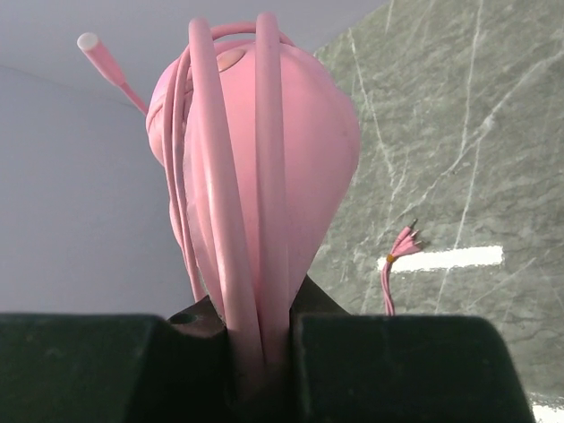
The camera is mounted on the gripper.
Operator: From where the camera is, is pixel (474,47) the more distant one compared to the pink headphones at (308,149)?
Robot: Yes
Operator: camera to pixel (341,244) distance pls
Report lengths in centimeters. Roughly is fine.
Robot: 57 cm or so.
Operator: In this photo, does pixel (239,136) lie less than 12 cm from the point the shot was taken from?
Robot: Yes
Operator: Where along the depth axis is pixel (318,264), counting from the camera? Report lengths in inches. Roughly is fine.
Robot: It's about 24 in away.
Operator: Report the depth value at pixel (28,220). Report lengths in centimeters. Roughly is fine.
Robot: Estimated at 73 cm.
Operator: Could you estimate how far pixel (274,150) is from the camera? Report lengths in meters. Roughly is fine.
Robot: 0.07 m.
